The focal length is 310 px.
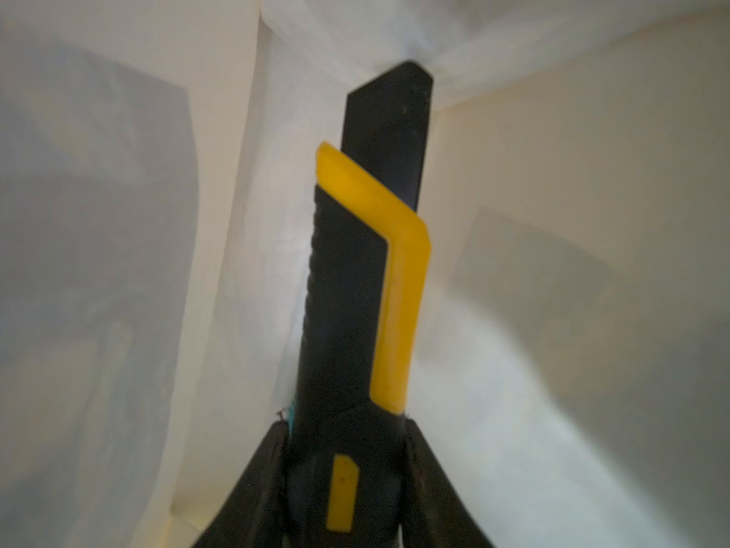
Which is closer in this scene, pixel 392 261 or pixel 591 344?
pixel 392 261

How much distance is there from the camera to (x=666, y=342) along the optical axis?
157 millimetres

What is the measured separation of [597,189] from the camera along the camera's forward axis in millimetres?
168

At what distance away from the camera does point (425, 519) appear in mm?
65

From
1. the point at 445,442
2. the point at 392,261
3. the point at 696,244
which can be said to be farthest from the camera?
the point at 445,442

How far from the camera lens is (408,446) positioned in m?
0.083

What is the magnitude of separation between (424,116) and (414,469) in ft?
0.270

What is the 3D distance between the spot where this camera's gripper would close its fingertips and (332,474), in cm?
1.9

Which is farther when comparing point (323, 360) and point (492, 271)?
point (492, 271)

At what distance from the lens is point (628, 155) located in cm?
16.4

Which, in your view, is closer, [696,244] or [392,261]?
[392,261]

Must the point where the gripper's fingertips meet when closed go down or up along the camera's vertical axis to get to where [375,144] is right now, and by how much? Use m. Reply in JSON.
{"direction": "up", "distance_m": 0.080}

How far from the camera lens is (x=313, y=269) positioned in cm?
8.0

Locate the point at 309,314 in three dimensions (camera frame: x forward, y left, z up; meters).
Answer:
(0.080, 0.015, -0.010)

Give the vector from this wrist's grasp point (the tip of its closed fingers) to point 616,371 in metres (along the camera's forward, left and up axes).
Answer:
(0.068, -0.131, 0.004)

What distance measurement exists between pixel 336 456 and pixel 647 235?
176 millimetres

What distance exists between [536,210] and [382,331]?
143mm

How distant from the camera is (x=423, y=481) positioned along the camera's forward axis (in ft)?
0.235

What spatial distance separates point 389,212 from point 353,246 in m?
0.012

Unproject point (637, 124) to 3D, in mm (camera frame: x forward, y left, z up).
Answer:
(162, -134, 69)

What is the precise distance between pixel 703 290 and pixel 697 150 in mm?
60

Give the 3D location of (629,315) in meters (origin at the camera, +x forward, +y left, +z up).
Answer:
(0.162, -0.128, -0.019)

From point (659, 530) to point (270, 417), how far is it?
233 millimetres

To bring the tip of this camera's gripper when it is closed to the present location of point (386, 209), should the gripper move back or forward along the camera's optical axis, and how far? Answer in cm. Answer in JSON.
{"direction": "back", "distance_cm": 1.9}

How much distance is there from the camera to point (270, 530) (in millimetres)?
70

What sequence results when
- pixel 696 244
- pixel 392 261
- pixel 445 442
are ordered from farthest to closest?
1. pixel 445 442
2. pixel 696 244
3. pixel 392 261

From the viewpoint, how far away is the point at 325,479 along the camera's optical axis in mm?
77
